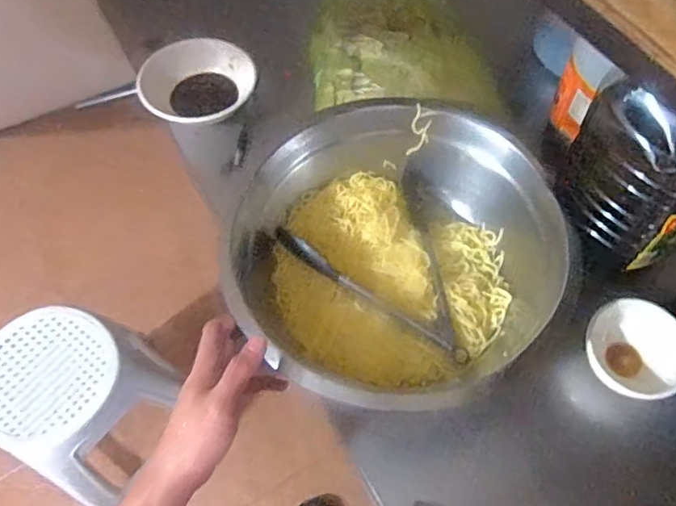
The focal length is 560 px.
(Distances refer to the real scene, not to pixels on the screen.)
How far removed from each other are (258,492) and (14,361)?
2.275 feet

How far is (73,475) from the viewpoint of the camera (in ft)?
3.62

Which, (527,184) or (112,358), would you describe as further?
(112,358)

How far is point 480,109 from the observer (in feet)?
2.27

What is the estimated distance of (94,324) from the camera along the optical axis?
1.18m

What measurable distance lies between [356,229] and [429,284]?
0.351ft

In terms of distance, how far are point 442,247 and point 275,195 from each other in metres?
0.20

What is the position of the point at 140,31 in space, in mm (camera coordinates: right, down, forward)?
(-312, -356, 947)

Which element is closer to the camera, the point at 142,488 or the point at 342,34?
the point at 142,488

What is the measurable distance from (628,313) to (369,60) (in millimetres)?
420

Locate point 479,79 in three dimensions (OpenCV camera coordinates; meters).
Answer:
(0.180, -0.219, 0.698)

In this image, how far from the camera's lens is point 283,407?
1563 millimetres

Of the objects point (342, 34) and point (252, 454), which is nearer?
point (342, 34)

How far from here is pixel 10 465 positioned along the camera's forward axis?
58.96 inches

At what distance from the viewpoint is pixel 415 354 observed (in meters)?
0.56

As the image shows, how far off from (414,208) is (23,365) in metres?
0.89

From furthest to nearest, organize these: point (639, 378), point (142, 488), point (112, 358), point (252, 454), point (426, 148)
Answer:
point (252, 454) > point (112, 358) > point (426, 148) > point (639, 378) > point (142, 488)

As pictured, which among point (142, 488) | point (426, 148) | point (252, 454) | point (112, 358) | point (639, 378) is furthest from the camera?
point (252, 454)

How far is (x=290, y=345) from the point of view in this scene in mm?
560

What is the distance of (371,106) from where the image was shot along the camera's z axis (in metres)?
0.61

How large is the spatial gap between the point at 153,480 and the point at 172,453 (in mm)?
22

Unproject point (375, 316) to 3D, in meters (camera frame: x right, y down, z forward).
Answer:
(0.041, 0.067, 0.585)

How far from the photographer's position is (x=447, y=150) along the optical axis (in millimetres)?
643
